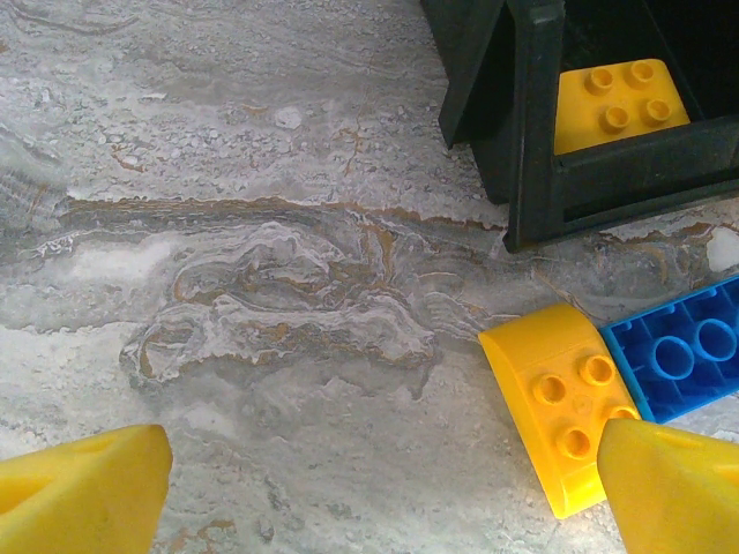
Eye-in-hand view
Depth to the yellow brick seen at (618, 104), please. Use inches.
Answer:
6.4 inches or so.
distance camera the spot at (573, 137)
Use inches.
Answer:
It's about 6.3 inches away.
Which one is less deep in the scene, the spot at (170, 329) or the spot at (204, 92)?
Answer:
The spot at (170, 329).
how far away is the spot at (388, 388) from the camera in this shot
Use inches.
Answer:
Around 6.0 inches.
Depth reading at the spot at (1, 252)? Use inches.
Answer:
That's 6.2 inches.
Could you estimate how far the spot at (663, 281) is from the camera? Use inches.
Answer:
Around 6.7 inches.
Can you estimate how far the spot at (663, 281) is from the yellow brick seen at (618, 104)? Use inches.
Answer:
That's roughly 2.7 inches.
